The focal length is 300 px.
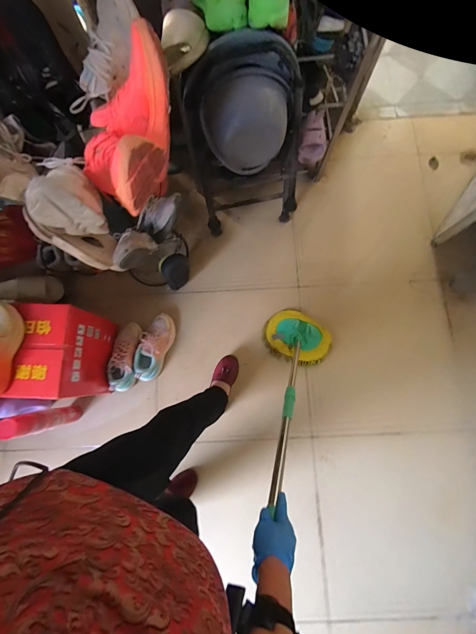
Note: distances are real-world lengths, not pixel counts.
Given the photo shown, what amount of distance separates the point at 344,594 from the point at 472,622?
0.409m

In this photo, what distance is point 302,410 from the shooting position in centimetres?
112.2

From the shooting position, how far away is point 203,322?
1199mm

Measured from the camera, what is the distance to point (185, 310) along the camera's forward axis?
3.945 feet

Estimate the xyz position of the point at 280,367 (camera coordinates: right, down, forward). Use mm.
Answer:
(163, 192, 1144)

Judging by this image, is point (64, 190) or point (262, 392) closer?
point (64, 190)

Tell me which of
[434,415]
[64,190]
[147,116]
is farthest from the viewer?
[434,415]

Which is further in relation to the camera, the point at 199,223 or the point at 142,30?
the point at 199,223

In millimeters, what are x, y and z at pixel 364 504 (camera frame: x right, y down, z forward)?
(461, 684, 1094)

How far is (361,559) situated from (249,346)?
0.840 m

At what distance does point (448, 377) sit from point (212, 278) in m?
0.989

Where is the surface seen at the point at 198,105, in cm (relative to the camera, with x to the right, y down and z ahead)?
(-10.4, -55.5, 78.8)

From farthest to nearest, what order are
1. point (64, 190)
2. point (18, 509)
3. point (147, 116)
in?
1. point (147, 116)
2. point (64, 190)
3. point (18, 509)

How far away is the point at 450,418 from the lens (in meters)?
1.130

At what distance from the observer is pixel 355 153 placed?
4.432ft

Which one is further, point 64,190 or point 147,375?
point 147,375

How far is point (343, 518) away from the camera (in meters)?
1.073

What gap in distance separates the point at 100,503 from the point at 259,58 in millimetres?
921

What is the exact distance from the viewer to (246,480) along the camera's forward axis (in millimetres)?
1065

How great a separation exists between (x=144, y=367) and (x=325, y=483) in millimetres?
775

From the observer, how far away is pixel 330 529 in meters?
1.055

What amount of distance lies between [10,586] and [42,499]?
8.1cm

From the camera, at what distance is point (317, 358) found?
1.149 metres
